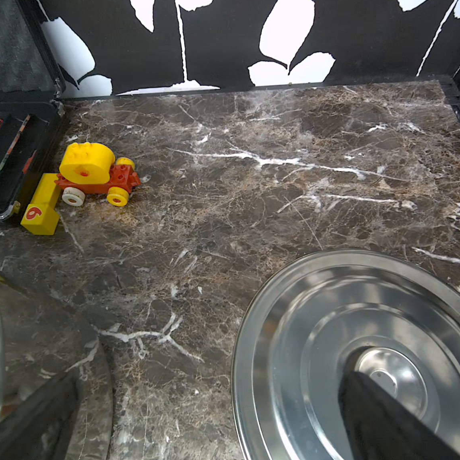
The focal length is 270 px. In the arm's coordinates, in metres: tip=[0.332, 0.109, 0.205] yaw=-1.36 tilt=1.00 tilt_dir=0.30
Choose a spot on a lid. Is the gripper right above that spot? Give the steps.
Lid: pixel (344, 301)
Spot straight below the gripper: (232, 391)
Gap right in the image ≈ 0.121 m
Gap up in the image ≈ 0.079 m
Image right, in the arm's axes = (cos(yaw), sin(yaw)) = (cos(-1.36), sin(-1.36)) = (0.209, -0.978)
Image up, in the arm's axes = (-sin(yaw), cos(yaw)) = (0.978, 0.209)
Move = gap right × image right + gap up × image up = 0.121 × (0.209, -0.978) + 0.079 × (0.978, 0.209) = (0.103, -0.102) m
Goal = tip + move = (0.332, 0.109) + (0.103, -0.102) = (0.435, 0.007) m
Length of the move = √(0.103² + (-0.102)²) = 0.145 m
Lined up (within 0.02 m)? 0.145 ≥ 0.02, so no
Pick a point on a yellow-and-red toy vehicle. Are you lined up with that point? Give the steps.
Yellow-and-red toy vehicle: pixel (93, 173)
Spot straight below the gripper: (232, 391)
Gap right in the image ≈ -0.165 m
Gap up in the image ≈ 0.220 m
Image right, in the arm's axes = (cos(yaw), sin(yaw)) = (cos(-1.36), sin(-1.36)) = (0.209, -0.978)
Image up, in the arm's axes = (-sin(yaw), cos(yaw)) = (0.978, 0.209)
Move = gap right × image right + gap up × image up = -0.165 × (0.209, -0.978) + 0.220 × (0.978, 0.209) = (0.181, 0.207) m
Goal = tip + move = (0.332, 0.109) + (0.181, 0.207) = (0.513, 0.316) m
Length of the move = √(0.181² + 0.207²) = 0.275 m
Lined up (within 0.02 m)? 0.275 ≥ 0.02, so no
